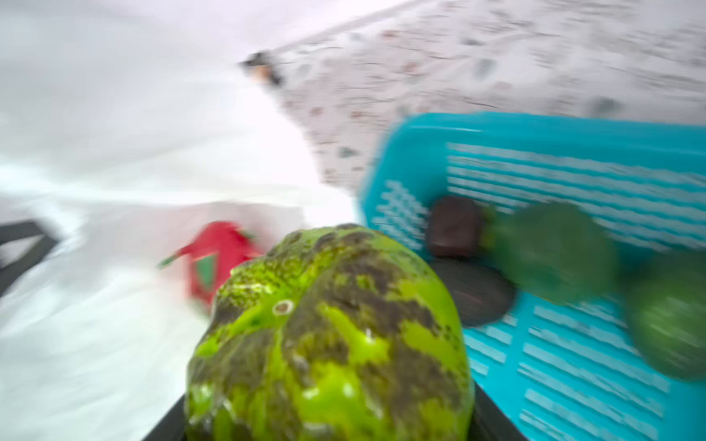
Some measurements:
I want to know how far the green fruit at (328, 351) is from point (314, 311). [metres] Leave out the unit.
0.009
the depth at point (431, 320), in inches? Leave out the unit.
2.5
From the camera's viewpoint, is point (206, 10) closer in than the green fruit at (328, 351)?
Nope
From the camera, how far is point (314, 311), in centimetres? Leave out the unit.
6.0
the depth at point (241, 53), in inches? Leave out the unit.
22.8
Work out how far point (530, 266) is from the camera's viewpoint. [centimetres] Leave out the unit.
20.3
